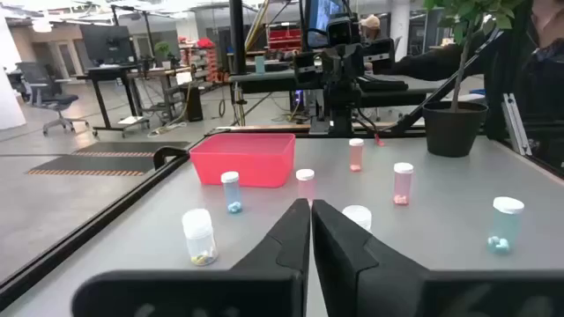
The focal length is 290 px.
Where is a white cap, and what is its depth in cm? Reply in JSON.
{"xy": [508, 205], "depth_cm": 36.5}
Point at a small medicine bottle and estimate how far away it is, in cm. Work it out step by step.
Position in the image: (357, 157)
Endpoints: (356, 138), (356, 171)
Apparent size = 171 - 138 = 33 px
Real size ~ 7.3 cm
Depth = focal length * real size / apparent size = 290 * 7.3 / 33 = 64.2 cm
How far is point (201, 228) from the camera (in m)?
0.364
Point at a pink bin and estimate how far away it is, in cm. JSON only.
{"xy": [267, 162], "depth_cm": 55.4}
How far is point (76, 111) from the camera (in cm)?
406.5
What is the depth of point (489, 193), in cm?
52.0
